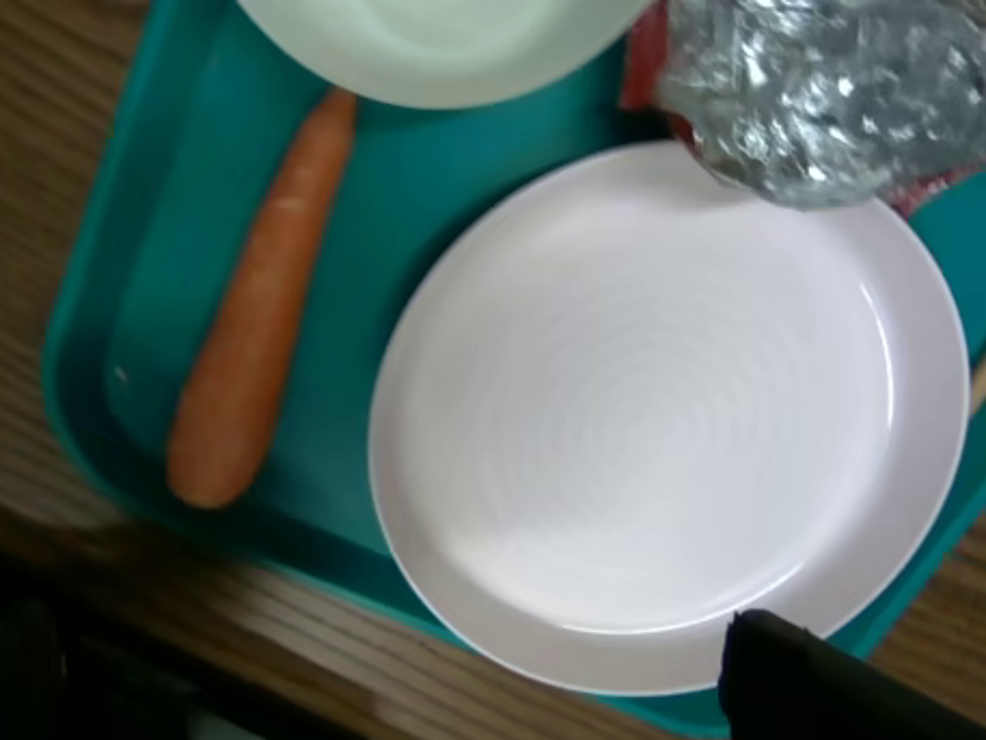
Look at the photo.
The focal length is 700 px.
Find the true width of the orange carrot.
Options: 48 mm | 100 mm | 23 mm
23 mm
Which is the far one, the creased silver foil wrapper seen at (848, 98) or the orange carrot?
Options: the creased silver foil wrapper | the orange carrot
the orange carrot
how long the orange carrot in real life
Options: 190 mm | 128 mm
128 mm
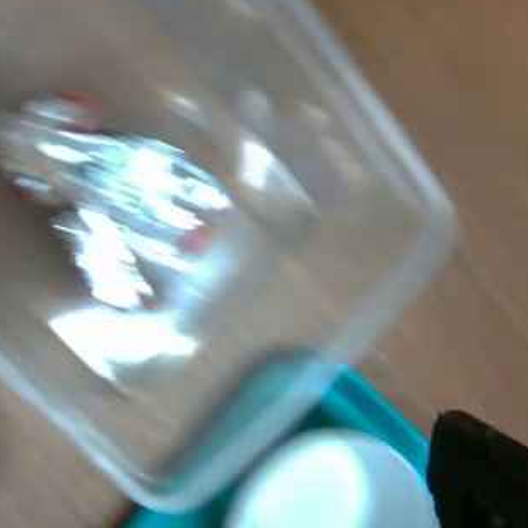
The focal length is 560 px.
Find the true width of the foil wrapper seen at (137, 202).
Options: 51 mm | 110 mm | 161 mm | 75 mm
75 mm
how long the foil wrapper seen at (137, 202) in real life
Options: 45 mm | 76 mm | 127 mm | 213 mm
127 mm
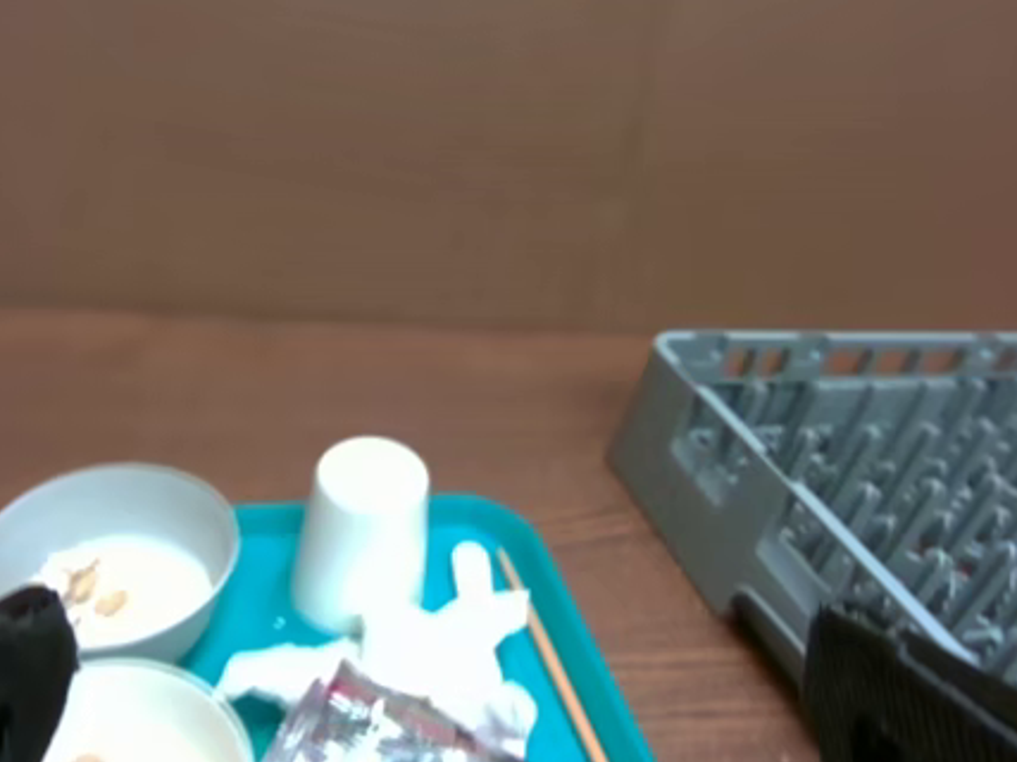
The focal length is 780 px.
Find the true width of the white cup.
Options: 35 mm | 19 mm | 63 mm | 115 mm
63 mm
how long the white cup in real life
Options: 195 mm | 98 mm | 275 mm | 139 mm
98 mm
